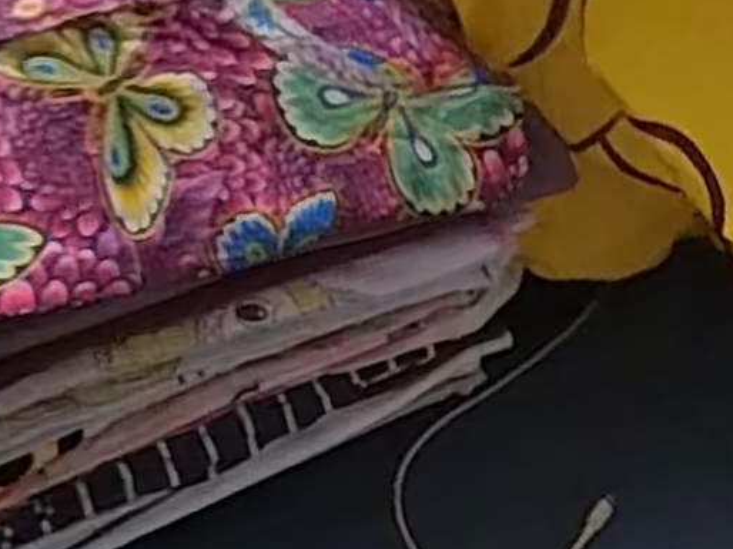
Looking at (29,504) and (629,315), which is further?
(629,315)

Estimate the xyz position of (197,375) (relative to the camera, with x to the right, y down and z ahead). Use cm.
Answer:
(-8.3, 4.9, 52.8)

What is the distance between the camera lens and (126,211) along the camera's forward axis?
18.39 inches

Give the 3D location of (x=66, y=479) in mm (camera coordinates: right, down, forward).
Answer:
(-150, 102, 530)

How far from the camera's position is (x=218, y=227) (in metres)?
0.48

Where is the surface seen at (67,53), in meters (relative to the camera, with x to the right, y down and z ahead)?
(-0.134, -0.098, 0.491)

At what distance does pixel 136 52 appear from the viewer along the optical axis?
0.50m

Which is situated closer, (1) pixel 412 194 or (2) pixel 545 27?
(1) pixel 412 194

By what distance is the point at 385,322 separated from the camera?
594 millimetres

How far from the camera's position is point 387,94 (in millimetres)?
524

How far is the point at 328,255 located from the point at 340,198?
0.03m

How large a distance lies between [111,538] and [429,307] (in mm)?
216

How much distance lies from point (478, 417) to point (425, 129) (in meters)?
0.25

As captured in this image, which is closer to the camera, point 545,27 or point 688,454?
point 545,27

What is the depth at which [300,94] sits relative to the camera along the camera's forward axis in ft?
1.67

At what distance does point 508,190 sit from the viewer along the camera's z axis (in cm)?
53.8

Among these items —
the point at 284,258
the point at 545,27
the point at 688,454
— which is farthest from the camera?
the point at 688,454

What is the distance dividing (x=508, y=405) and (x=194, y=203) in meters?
0.31

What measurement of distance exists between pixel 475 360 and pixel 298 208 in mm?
227

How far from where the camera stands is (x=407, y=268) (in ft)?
1.75

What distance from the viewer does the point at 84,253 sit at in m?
0.46

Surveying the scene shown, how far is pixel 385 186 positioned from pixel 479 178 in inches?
1.96

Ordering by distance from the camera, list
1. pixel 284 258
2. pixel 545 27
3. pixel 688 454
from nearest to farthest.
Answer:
pixel 284 258 → pixel 545 27 → pixel 688 454
